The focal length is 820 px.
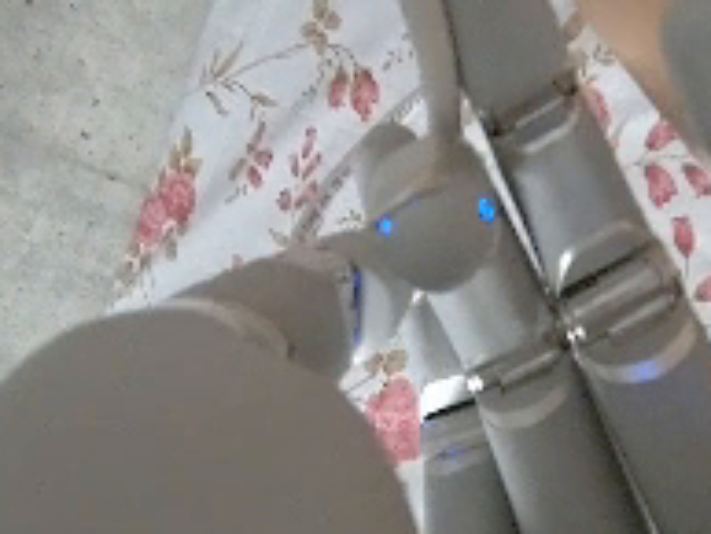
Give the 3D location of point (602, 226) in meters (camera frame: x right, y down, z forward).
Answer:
(0.035, -0.005, 0.112)

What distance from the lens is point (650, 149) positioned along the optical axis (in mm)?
496

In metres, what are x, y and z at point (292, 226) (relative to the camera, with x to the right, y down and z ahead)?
(-0.049, -0.029, 0.697)

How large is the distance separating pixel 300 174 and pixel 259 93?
0.331 feet

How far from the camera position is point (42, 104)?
34.33 inches

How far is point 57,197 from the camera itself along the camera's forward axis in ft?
3.02

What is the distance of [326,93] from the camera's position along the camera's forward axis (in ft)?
2.31

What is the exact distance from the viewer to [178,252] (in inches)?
31.18

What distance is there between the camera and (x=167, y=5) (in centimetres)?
91.2

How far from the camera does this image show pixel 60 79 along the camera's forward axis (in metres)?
0.87

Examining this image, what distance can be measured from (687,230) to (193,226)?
0.47 m

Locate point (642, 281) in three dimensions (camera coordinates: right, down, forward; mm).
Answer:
(40, 2, 110)

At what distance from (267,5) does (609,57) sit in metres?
0.36

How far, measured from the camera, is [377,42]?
2.213 feet

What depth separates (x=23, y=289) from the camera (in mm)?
942
